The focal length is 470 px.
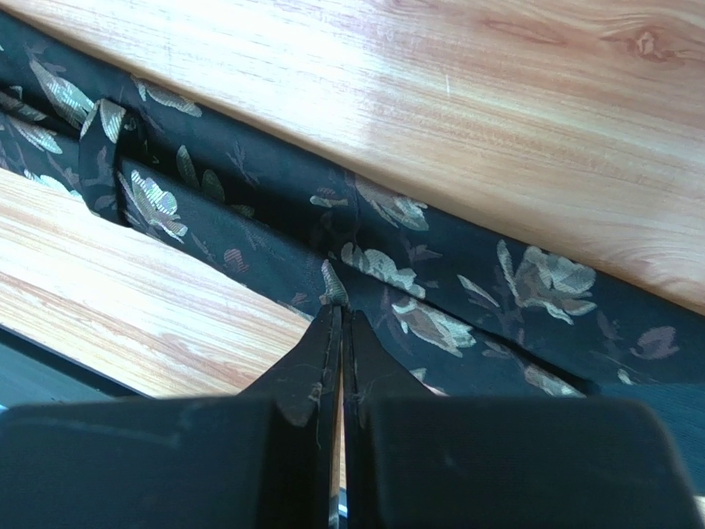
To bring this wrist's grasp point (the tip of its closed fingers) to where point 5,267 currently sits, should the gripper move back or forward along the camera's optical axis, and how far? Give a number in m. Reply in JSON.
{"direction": "forward", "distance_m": 0.129}

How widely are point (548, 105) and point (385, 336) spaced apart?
0.089 meters

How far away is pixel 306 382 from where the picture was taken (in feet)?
0.284

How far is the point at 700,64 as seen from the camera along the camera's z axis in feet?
0.317

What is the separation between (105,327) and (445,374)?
8.11 inches

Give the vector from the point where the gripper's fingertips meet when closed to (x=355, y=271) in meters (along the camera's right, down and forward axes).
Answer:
(0.004, -0.014, 0.011)

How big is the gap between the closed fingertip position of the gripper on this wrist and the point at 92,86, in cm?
11.7

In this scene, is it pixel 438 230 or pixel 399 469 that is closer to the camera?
pixel 399 469

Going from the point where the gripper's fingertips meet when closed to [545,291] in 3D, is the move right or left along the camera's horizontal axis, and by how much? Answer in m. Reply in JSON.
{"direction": "right", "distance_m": 0.059}

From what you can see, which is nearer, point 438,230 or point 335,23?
point 335,23

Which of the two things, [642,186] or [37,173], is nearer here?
[642,186]

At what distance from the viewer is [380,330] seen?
0.165m

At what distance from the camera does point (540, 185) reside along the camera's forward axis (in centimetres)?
12.5

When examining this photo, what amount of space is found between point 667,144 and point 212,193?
0.136m

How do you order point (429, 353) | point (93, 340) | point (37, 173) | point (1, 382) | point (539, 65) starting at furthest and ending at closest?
point (1, 382)
point (93, 340)
point (37, 173)
point (429, 353)
point (539, 65)

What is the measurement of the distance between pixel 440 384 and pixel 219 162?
11.0 cm

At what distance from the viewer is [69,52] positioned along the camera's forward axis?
15.7 cm

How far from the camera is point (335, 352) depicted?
104 millimetres

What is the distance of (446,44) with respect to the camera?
113mm

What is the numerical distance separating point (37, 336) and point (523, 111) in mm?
345

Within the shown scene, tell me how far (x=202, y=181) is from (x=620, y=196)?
0.427 ft

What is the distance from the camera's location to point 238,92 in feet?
0.470

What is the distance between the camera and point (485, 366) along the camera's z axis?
0.159m

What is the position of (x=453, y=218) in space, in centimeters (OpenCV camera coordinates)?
(2.9, -1.3, 13.9)

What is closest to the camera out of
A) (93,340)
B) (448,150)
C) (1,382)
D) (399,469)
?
(399,469)

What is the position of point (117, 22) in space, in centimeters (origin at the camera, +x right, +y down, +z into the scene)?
(-7.3, -7.5, 14.5)

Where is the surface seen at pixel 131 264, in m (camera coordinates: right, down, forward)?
(-0.105, 0.000, 0.224)
